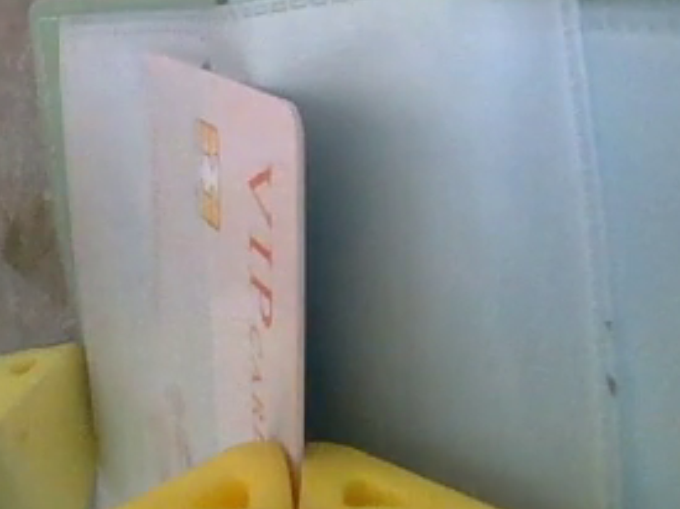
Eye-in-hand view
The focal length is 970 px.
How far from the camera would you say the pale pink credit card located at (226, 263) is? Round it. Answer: 11cm
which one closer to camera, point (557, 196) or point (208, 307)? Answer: point (557, 196)
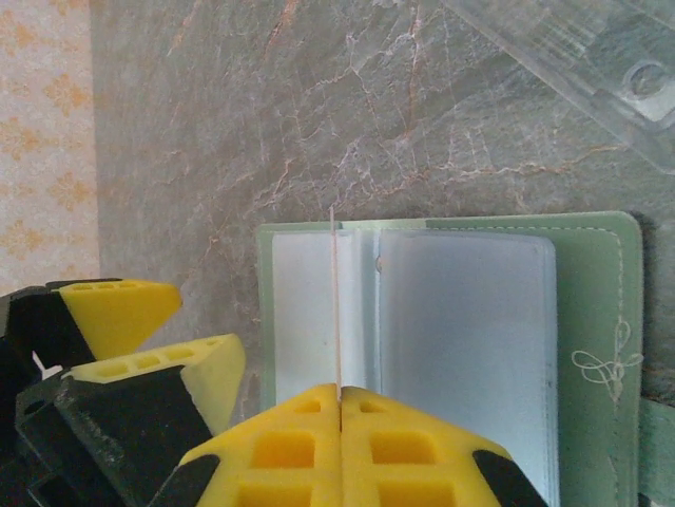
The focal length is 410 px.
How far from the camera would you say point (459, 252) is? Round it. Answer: 12cm
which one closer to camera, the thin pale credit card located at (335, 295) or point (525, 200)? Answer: point (525, 200)
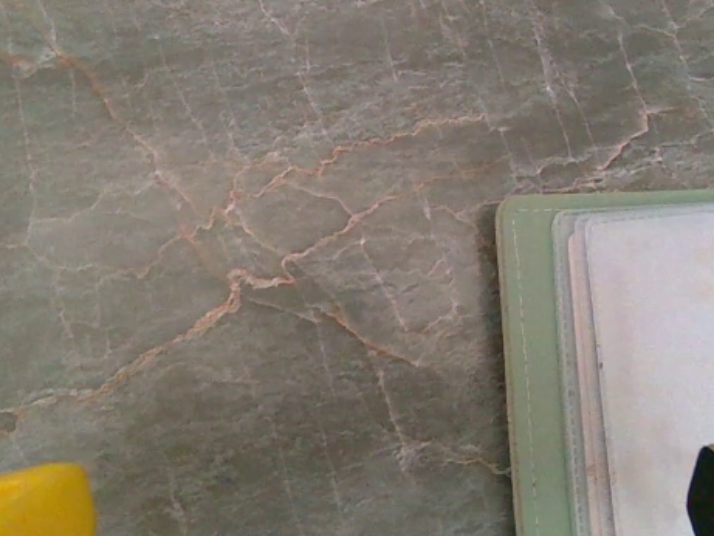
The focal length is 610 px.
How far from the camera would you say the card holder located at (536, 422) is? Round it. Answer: 14cm
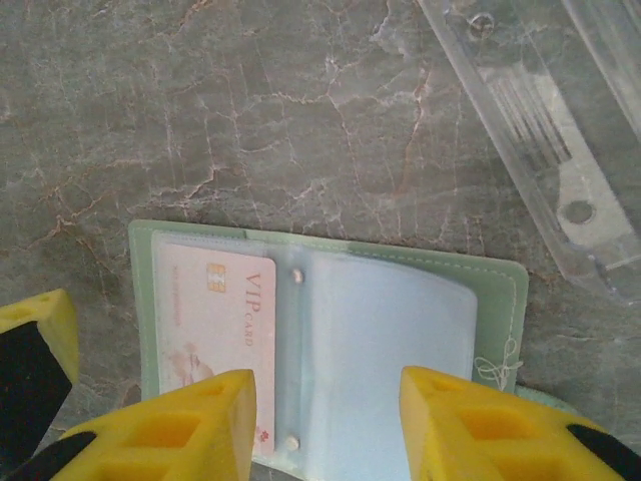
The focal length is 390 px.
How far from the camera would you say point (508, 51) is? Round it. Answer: 11cm
